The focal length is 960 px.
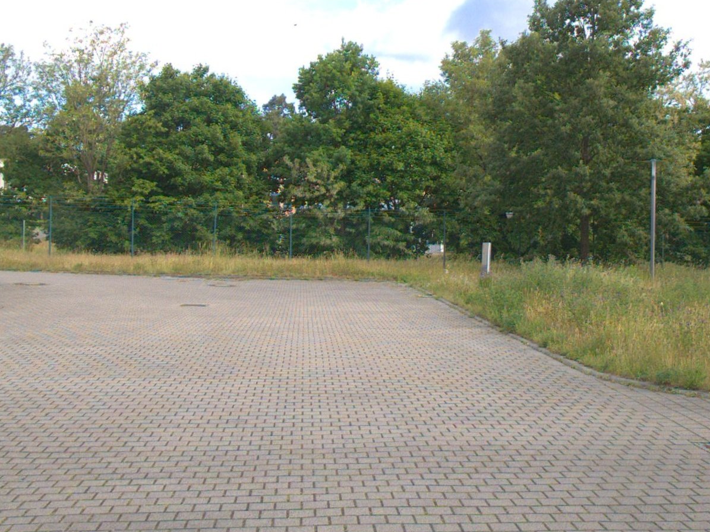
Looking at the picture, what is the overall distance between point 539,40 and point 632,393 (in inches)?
1037

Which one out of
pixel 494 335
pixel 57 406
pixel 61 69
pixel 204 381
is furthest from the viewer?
pixel 61 69

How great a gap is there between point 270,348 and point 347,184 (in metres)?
37.6

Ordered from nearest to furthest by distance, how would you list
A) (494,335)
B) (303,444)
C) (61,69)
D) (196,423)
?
(303,444)
(196,423)
(494,335)
(61,69)

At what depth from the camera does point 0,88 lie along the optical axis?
50.7 metres

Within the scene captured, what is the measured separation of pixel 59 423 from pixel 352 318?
32.2 ft

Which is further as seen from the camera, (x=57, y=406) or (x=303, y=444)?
(x=57, y=406)

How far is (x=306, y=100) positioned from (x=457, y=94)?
311 inches

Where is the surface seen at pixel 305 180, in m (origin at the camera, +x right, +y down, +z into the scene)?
(-2.58, -4.23, 49.81)

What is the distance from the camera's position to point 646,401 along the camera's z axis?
29.2ft

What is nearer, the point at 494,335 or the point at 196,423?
the point at 196,423

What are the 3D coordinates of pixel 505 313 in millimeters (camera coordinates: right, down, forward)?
(2537, 763, 16195)

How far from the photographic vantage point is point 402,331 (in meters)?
14.9

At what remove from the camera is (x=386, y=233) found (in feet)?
160

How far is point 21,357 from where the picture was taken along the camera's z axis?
1136 centimetres

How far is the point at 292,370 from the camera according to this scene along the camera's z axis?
423 inches

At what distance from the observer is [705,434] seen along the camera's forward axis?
765 centimetres

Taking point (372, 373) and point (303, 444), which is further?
point (372, 373)

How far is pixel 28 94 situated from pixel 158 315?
3927cm

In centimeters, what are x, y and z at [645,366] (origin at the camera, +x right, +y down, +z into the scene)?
(315, 103, 1038)

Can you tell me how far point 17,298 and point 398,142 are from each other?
30687 millimetres

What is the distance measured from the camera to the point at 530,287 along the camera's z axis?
17.1 meters

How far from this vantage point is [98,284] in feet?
84.1
